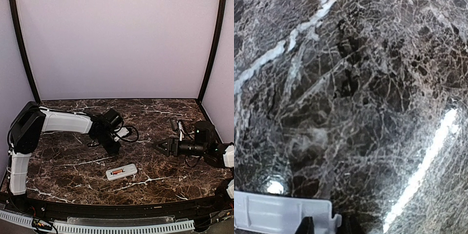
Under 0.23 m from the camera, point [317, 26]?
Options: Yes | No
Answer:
Yes
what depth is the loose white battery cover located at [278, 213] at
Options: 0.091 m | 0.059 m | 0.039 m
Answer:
0.091 m
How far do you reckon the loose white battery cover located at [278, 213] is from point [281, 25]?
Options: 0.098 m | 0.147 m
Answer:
0.098 m
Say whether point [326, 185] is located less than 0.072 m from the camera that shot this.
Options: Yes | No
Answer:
No
